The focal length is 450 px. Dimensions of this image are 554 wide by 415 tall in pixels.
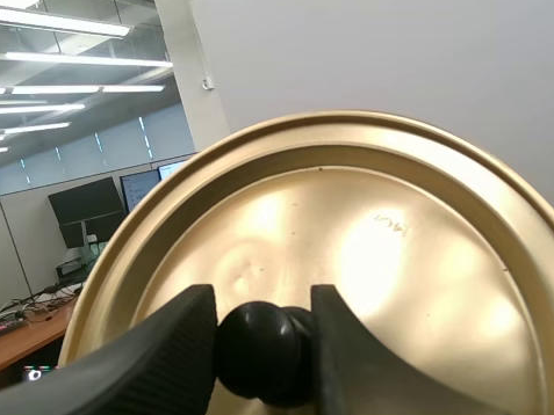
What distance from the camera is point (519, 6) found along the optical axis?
0.524 metres

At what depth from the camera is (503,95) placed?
0.553 metres

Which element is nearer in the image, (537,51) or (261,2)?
(537,51)

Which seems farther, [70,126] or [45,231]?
[70,126]

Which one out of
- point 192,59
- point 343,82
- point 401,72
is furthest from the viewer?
point 192,59

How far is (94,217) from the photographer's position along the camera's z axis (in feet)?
9.677

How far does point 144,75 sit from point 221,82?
384.4 centimetres

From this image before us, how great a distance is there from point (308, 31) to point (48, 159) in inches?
191.79

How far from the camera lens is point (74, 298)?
2.646 metres

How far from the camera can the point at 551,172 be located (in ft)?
1.800

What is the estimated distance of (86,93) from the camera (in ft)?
14.736

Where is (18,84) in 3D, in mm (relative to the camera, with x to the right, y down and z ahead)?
(-2396, -1152, 4312)

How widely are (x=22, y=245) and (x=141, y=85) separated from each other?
2060 mm

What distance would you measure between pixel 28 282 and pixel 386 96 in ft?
9.335

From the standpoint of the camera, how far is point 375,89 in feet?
2.095

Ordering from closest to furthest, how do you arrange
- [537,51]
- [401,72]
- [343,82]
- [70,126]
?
[537,51] → [401,72] → [343,82] → [70,126]

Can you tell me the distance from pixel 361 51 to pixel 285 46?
124 mm

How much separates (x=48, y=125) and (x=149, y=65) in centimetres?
126.1

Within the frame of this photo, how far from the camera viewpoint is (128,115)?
4.539 meters

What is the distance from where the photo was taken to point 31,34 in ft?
12.716

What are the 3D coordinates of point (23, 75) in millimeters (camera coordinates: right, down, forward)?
(-2331, -1221, 4284)

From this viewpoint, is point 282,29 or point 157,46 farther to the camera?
point 157,46

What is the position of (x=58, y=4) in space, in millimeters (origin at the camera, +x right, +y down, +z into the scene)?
(-1717, -1611, 3614)
